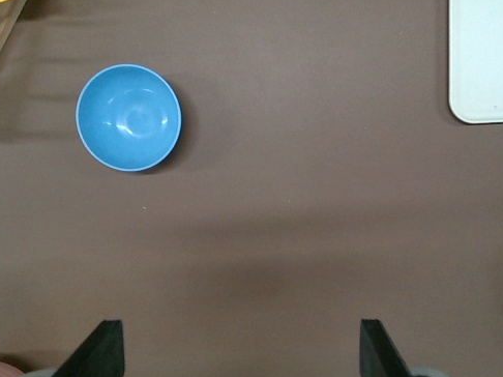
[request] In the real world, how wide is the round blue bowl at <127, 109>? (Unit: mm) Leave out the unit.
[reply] 130
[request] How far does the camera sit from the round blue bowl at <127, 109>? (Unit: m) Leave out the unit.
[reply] 0.539
